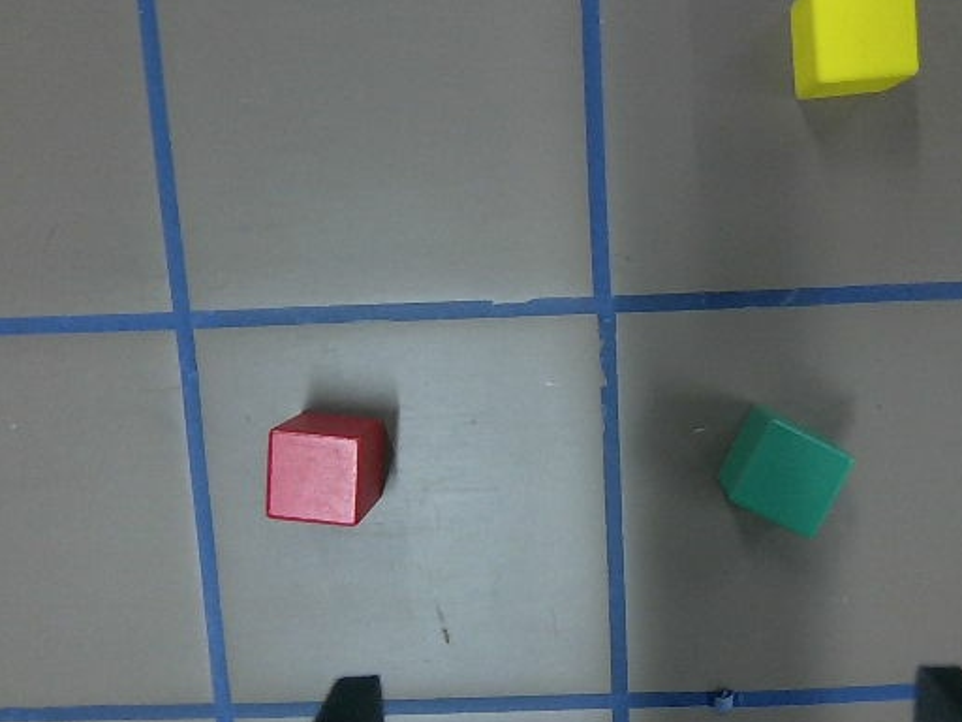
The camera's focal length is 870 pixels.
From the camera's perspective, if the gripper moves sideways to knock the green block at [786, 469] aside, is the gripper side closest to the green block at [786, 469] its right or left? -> right
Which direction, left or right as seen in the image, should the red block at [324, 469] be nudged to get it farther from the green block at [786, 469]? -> left
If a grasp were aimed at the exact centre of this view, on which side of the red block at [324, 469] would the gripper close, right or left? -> right
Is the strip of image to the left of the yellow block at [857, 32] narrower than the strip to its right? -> no
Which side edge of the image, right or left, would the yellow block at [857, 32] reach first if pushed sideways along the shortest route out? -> right
